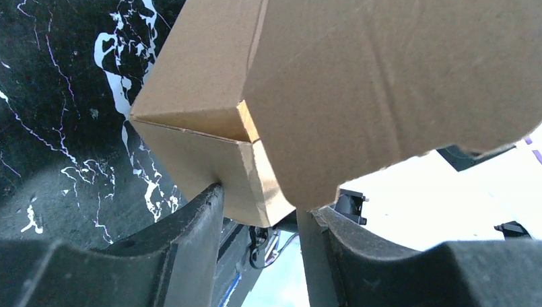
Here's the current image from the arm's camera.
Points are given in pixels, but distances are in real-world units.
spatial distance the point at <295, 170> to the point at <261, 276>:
46 cm
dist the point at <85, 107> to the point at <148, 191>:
8 cm
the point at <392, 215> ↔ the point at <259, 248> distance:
21 cm
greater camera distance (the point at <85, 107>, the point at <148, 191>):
The point at <148, 191>
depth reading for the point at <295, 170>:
9 cm
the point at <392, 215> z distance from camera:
45 cm
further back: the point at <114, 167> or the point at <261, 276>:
The point at <261, 276>
